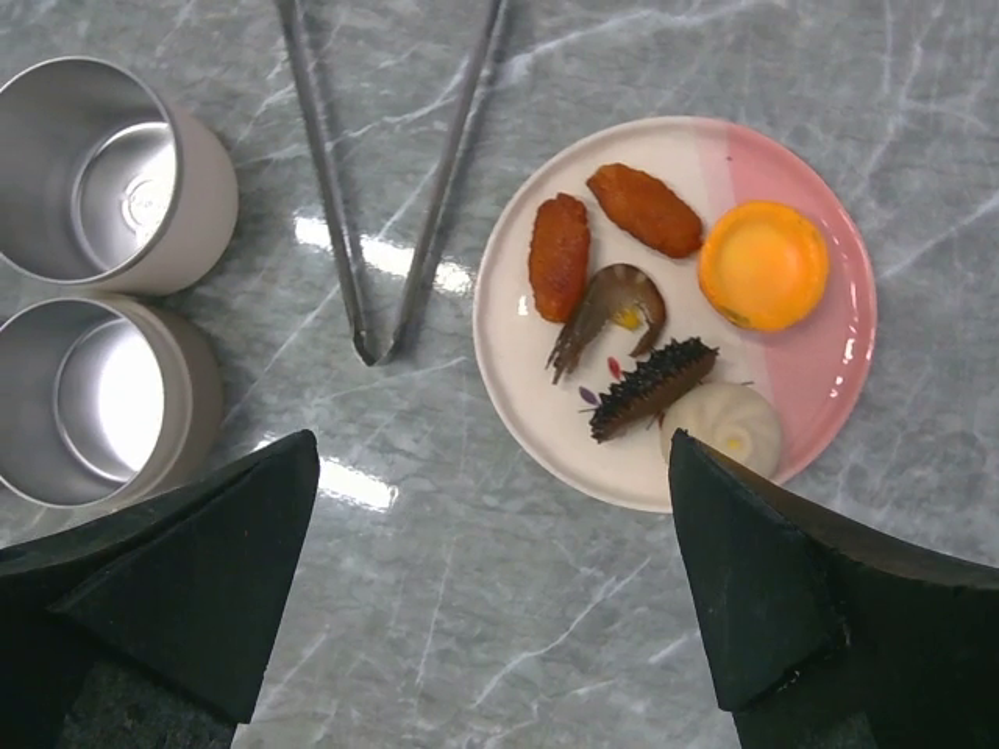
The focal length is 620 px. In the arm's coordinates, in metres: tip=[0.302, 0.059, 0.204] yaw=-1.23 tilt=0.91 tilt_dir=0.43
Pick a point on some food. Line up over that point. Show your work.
Food: pixel (625, 297)
Spot straight below the gripper: (543, 416)
Offset right in the picture ≈ 0.044 m
Offset up in the picture ≈ 0.063 m
Picture right, in the arm's axes = (cos(yaw), sin(yaw)) = (cos(-1.23), sin(-1.23)) = (0.334, -0.942)
Picture up, in the arm's axes = (-sin(yaw), cos(yaw)) = (0.942, 0.334)
Move = offset right · picture right + offset up · picture up = 0.044 · (0.334, -0.942) + 0.063 · (0.942, 0.334) = (0.074, -0.020) m
Target = tip + move = (0.302, 0.059) + (0.074, -0.020) = (0.376, 0.039) m
Distance to move = √(0.074² + (-0.020)²) = 0.077 m
Lined up before moving (within 0.02 m)? 0.077 ≥ 0.02, so no
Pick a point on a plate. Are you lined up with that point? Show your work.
Plate: pixel (812, 409)
Spot straight below the gripper: (543, 416)
Offset right in the picture ≈ 0.141 m
Offset up in the picture ≈ 0.004 m
Picture right, in the arm's axes = (cos(yaw), sin(yaw)) = (cos(-1.23), sin(-1.23)) = (0.334, -0.942)
Picture up, in the arm's axes = (-sin(yaw), cos(yaw)) = (0.942, 0.334)
Move = offset right · picture right + offset up · picture up = 0.141 · (0.334, -0.942) + 0.004 · (0.942, 0.334) = (0.051, -0.131) m
Target = tip + move = (0.302, 0.059) + (0.051, -0.131) = (0.353, -0.072) m
Distance to move = √(0.051² + (-0.131)²) = 0.141 m
Lined up (within 0.02 m)? 0.141 ≥ 0.02, so no
